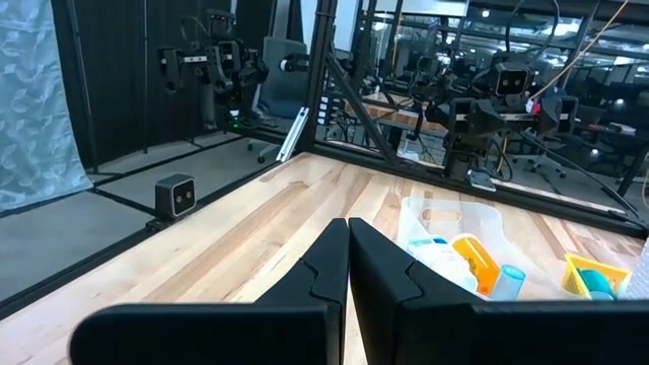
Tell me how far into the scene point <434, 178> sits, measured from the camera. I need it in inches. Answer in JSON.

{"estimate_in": 29}

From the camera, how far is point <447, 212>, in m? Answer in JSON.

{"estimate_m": 0.60}

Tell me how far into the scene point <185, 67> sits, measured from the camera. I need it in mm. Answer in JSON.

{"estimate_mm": 690}

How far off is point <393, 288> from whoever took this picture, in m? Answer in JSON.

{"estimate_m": 0.06}

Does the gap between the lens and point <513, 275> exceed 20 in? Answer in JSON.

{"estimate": false}

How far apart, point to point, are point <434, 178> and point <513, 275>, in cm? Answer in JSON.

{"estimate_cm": 42}

